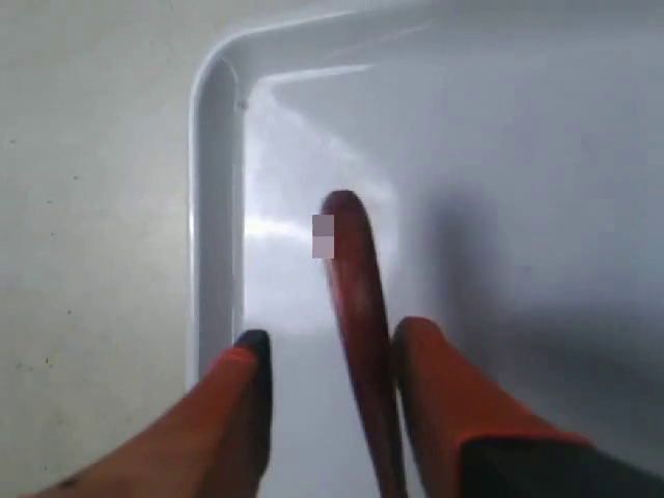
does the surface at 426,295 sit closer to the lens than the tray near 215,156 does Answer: yes
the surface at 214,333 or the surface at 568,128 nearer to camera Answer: the surface at 568,128
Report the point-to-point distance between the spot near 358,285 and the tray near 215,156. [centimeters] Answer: 11.0 cm
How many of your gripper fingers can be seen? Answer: Two of the gripper fingers can be seen.
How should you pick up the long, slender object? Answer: Close your gripper gently across its narrow width and lift it steadily so it doesn't twist or slip.
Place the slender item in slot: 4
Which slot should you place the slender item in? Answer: It should go in slot 4.
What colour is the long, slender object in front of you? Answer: It is dark red.
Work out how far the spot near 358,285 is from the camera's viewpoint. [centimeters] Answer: 10.1 cm
